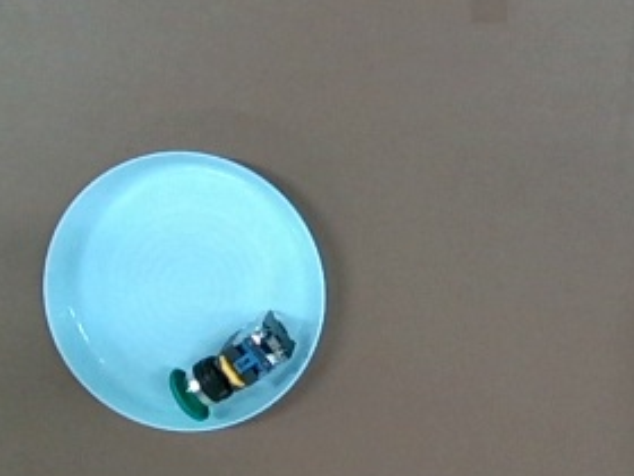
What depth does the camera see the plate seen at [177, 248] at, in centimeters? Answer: Around 57.9 cm.
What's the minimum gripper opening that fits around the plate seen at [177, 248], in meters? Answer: Probably around 0.183 m.
